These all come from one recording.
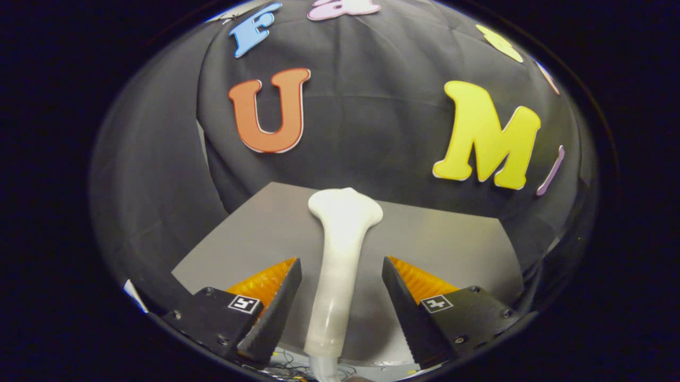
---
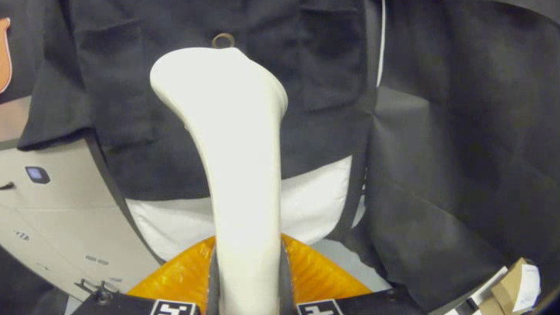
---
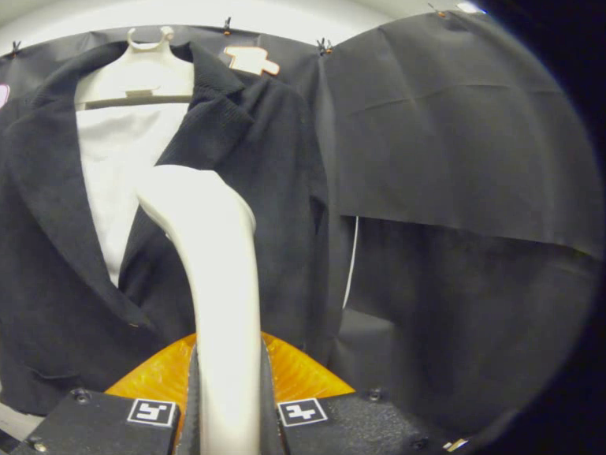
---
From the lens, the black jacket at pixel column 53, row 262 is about 13 cm away.
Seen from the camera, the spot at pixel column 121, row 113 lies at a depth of 17 cm.
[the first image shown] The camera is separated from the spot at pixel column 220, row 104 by 36 cm.
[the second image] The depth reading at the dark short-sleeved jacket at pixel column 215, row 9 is 22 cm.
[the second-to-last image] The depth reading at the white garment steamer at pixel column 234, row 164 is 12 cm.
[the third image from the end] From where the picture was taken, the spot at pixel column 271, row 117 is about 40 cm away.
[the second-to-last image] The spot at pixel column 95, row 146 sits 26 cm from the camera.
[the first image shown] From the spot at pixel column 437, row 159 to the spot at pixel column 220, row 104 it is 67 cm.
